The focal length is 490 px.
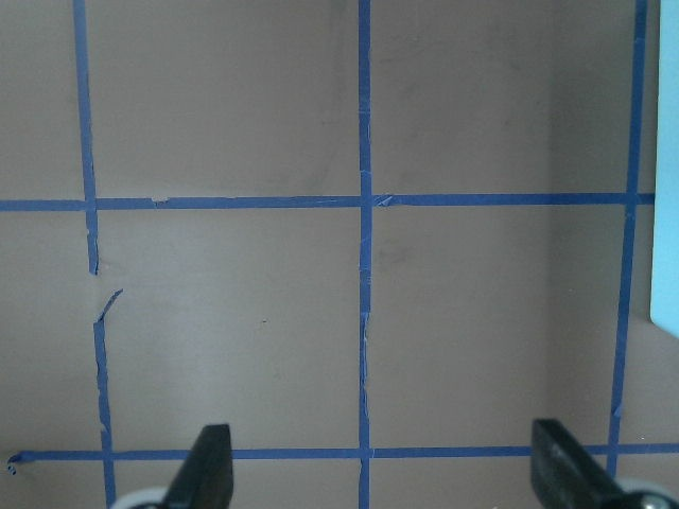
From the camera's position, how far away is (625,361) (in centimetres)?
46.4

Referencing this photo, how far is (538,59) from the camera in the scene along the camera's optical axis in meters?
0.42

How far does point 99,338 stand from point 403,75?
36.5cm

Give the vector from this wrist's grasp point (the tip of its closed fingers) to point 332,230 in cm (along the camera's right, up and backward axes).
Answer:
(-2.0, 7.9, -28.6)

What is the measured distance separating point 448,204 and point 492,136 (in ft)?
0.23

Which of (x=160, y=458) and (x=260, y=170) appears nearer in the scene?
(x=260, y=170)

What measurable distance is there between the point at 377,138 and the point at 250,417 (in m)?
0.29

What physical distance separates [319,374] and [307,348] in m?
0.03

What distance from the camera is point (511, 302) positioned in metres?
0.46

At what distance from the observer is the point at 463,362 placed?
1.522ft

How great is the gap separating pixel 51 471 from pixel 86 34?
0.41 metres

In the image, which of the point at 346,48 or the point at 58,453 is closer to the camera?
the point at 346,48

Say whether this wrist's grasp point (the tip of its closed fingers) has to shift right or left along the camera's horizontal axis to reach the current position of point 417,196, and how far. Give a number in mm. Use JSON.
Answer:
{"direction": "right", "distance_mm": 56}

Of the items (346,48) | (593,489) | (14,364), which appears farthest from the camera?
(14,364)

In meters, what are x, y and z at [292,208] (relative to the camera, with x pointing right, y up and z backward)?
(-0.044, 0.042, -0.443)

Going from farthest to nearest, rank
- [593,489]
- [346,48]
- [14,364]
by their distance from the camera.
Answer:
[14,364] → [346,48] → [593,489]

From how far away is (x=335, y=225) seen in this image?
1.460 feet

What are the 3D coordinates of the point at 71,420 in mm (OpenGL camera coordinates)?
(-259, -159, -471)

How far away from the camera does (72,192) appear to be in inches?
17.31

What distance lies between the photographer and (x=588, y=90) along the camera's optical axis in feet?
1.41

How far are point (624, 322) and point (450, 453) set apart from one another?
0.20 metres

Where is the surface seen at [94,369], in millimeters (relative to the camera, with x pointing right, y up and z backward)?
(-232, -108, -464)

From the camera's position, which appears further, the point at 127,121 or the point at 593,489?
the point at 127,121

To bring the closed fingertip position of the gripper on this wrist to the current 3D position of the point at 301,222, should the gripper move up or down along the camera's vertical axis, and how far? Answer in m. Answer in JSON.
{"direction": "up", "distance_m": 0.087}

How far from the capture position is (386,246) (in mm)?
448

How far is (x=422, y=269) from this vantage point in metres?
0.45

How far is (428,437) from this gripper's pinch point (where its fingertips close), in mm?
343
